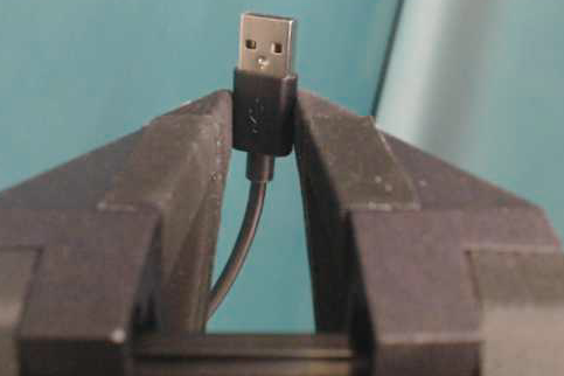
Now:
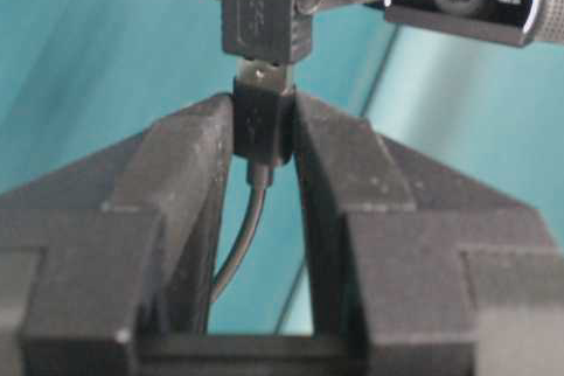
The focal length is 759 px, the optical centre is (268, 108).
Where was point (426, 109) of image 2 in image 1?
[453, 4]
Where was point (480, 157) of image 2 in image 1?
[514, 42]
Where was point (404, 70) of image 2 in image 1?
out of view
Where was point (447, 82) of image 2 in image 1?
out of view
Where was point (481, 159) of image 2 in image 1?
[516, 44]
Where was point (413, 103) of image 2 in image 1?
[439, 1]
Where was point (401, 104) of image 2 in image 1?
[426, 4]
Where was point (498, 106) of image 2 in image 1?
out of view
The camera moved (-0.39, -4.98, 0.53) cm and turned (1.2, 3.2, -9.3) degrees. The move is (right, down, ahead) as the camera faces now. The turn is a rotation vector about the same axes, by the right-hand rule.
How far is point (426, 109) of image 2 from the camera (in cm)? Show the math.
In image 1: (453, 4)
Lens distortion: small
Corrected for the turn = (453, 4) rotated by (-1.2, -3.2, 9.3) degrees = (421, 49)
Shift in y = 49 − 109 = -60 px
Pixels from centre = 49 − 108 = -59 px
Depth = (focal length × move down − pixels from centre × move ahead) ÷ shift = (759 × (-4.98) − (-59) × 0.53) ÷ (-60) = (-3779.82 − (-31.27)) ÷ (-60) = -3748.55 ÷ (-60) = 62.5 cm
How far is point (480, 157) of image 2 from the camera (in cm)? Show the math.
In image 1: (514, 42)
Lens distortion: small
Corrected for the turn = (514, 42) rotated by (-1.2, -3.2, 9.3) degrees = (474, 95)
Shift in y = 95 − 157 = -62 px
Pixels from centre = 95 − 108 = -13 px
Depth = (focal length × move down − pixels from centre × move ahead) ÷ shift = (759 × (-4.98) − (-13) × 0.53) ÷ (-62) = (-3779.82 − (-6.89)) ÷ (-62) = -3772.93 ÷ (-62) = 60.9 cm
